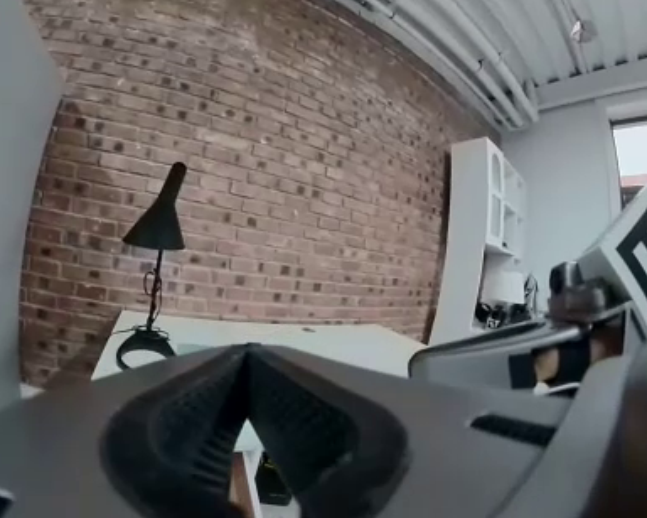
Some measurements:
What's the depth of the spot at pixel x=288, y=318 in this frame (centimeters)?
Around 110.0 centimeters.
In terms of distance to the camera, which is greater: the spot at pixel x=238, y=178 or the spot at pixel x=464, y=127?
The spot at pixel x=464, y=127.
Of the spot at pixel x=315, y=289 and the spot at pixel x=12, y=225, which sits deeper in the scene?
The spot at pixel x=315, y=289.
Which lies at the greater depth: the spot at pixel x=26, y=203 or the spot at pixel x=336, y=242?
The spot at pixel x=336, y=242.
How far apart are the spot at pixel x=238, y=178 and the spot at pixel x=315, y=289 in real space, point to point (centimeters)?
Around 59.2 centimeters.
